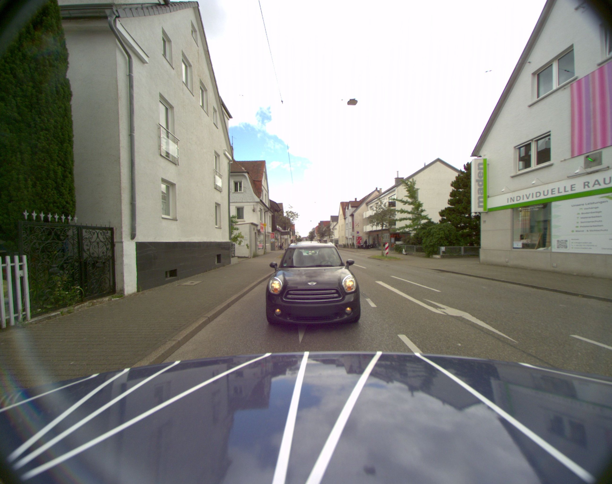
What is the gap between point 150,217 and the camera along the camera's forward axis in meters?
6.92

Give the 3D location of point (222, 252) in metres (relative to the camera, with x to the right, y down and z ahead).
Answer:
(-5.12, 0.48, 12.99)

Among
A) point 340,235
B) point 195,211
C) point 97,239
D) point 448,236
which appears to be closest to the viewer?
point 97,239

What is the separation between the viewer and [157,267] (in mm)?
7145

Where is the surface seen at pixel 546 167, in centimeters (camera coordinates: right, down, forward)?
(1078, -346, 968)

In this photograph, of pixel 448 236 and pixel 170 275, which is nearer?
pixel 170 275

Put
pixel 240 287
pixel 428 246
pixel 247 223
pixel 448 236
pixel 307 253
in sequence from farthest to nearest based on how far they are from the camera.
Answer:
pixel 247 223 → pixel 428 246 → pixel 448 236 → pixel 240 287 → pixel 307 253

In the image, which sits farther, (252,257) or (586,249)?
(252,257)

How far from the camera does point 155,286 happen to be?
23.2 feet

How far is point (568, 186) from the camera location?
8.70m

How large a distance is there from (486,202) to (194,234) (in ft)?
51.8

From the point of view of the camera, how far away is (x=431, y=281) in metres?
8.83

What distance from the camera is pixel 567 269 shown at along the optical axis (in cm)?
874

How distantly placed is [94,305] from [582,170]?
16703 millimetres

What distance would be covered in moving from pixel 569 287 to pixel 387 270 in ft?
21.9

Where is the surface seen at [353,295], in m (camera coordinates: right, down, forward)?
(0.81, 0.89, 3.79)

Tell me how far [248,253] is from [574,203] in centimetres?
2082

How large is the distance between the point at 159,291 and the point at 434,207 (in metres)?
33.1

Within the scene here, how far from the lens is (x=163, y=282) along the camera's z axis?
294 inches

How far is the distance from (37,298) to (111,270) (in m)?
1.53

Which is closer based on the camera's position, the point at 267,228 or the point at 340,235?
the point at 267,228

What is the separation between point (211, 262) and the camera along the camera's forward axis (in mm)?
11467

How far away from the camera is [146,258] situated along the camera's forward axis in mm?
6709
